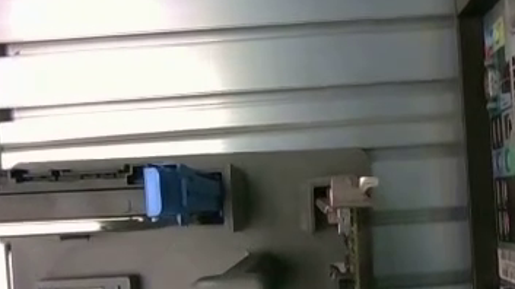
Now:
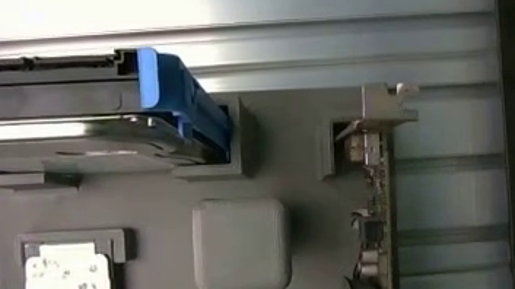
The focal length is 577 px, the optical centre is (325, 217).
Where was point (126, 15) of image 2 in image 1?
[131, 83]
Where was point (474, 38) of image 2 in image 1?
[443, 103]
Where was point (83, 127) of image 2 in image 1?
[99, 225]
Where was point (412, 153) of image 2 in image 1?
[387, 206]
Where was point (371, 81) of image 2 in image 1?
[350, 142]
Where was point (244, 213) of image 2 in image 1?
out of view
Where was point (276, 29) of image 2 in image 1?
[265, 96]
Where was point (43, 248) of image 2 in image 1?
out of view
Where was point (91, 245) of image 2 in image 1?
out of view
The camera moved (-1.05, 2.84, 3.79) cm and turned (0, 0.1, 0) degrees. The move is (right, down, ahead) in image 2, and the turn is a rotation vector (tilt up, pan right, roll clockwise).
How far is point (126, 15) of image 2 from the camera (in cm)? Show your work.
In image 1: (131, 83)
Lens distortion: small
Corrected for the turn = (131, 83) rotated by (0, -0.1, 0) degrees = (130, 83)
Parallax in y = 83 - 15 = 68 px
Pixels from centre = 83 - 217 = -134 px
Depth = (focal length × move down - pixels from centre × move ahead) / parallax = (577 × 2.84 - (-134) × 3.79) / 68 = (1638.68 - (-507.86)) / 68 = 2146.54 / 68 = 31.6 cm
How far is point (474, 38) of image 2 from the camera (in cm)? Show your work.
In image 1: (443, 103)
Lens distortion: small
Corrected for the turn = (443, 103) rotated by (0, -0.1, 0) degrees = (442, 103)
Parallax in y = 103 - 38 = 65 px
Pixels from centre = 103 - 217 = -114 px
Depth = (focal length × move down - pixels from centre × move ahead) / parallax = (577 × 2.84 - (-114) × 3.79) / 65 = (1638.68 - (-432.06)) / 65 = 2070.74 / 65 = 31.9 cm
